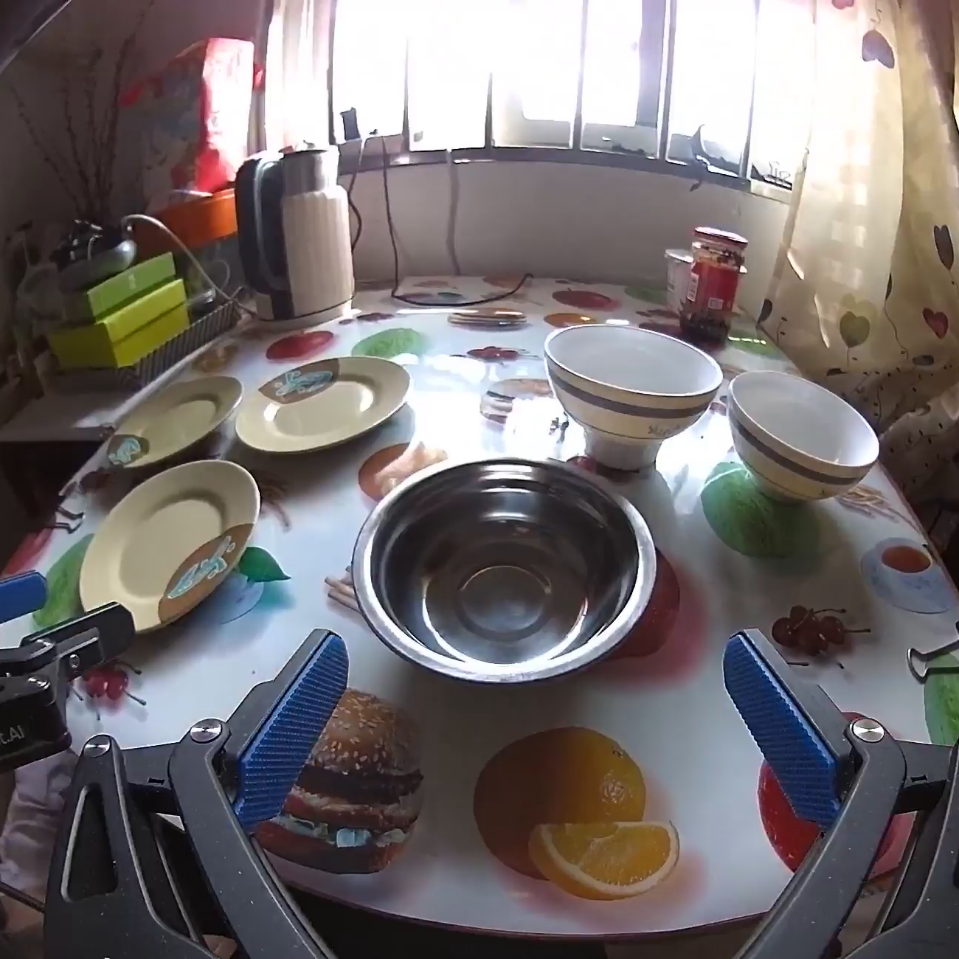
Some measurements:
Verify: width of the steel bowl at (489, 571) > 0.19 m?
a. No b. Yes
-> a.
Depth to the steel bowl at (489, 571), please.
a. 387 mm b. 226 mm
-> b.
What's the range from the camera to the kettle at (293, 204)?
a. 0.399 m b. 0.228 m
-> a.
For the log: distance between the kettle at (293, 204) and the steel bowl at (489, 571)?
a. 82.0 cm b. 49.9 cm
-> b.
